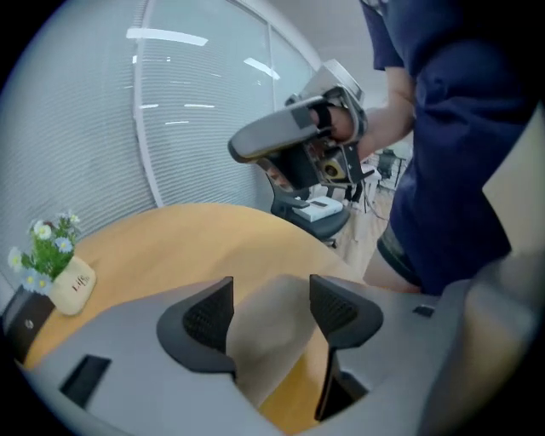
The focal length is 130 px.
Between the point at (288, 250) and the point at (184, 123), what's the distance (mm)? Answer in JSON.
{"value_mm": 830}

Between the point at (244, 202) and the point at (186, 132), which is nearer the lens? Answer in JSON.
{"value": "point at (186, 132)"}

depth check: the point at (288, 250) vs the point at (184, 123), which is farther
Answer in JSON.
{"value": "point at (184, 123)"}

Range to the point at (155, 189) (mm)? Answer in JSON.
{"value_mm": 514}

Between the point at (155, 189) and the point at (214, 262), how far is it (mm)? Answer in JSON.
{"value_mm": 604}

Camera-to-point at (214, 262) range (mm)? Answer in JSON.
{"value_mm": 219}

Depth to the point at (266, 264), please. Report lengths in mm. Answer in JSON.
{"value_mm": 218}

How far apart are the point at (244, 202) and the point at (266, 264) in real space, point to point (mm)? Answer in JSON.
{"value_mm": 911}

